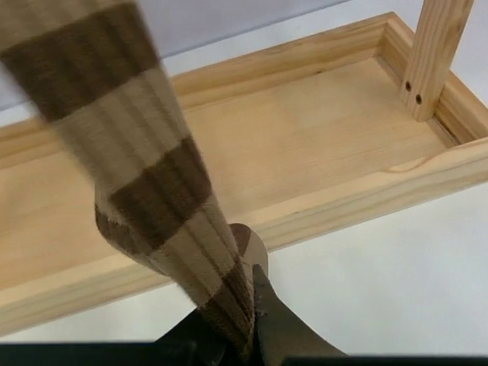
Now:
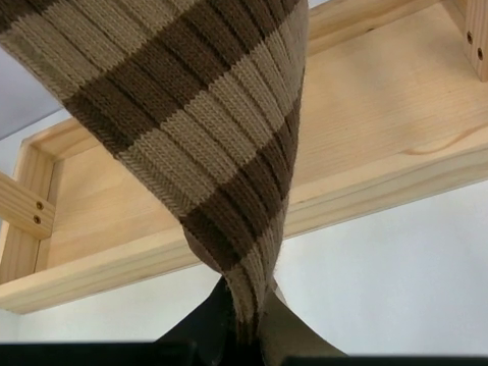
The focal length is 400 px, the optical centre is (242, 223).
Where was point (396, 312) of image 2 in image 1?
[385, 312]
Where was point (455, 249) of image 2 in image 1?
[423, 254]
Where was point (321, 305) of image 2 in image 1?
[314, 311]
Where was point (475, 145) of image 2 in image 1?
[438, 166]
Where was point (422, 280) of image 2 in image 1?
[401, 282]
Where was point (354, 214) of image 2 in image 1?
[333, 227]
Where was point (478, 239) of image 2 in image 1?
[439, 245]
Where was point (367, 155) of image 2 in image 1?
[335, 176]
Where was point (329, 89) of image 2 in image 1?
[290, 118]
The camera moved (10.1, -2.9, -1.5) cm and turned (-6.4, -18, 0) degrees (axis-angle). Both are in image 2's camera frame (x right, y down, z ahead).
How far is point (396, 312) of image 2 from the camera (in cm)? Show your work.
In image 1: (385, 312)
Lens distortion: small
With the camera's turn undone = (385, 312) rotated by (6.4, 18, 0) degrees = (546, 278)
Parallax in x = 546 - 396 = 150 px
Pixels from centre = 546 - 242 = 304 px
Depth = (focal length * move right - pixels from centre * move ahead) / parallax = (400 * 10.1 - 304 * (-1.5)) / 150 = (4040 - (-456)) / 150 = 4496 / 150 = 30.0 cm
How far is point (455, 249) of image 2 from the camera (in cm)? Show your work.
In image 1: (423, 254)
Lens distortion: small
With the camera's turn undone = (423, 254) rotated by (6.4, 18, 0) degrees = (606, 211)
Parallax in x = 606 - 455 = 151 px
Pixels from centre = 606 - 242 = 364 px
Depth = (focal length * move right - pixels from centre * move ahead) / parallax = (400 * 10.1 - 364 * (-1.5)) / 151 = (4040 - (-546)) / 151 = 4586 / 151 = 30.4 cm
